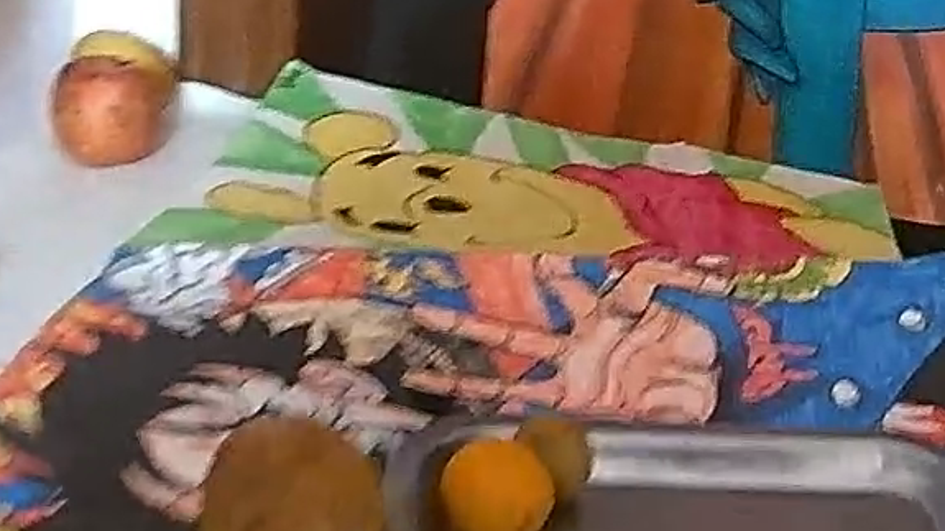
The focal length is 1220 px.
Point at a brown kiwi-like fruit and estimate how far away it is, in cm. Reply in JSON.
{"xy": [295, 530], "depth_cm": 30.4}
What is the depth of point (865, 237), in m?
0.606
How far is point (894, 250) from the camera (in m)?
0.591
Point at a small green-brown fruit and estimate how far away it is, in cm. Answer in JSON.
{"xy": [556, 447], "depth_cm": 37.0}
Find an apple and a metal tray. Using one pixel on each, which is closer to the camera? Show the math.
Apple: at (106, 109), depth ≈ 63.4 cm
Metal tray: at (778, 530), depth ≈ 35.9 cm
Compare the depths: 35.9 < 63.4
Closer to the camera: metal tray
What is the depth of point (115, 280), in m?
0.515
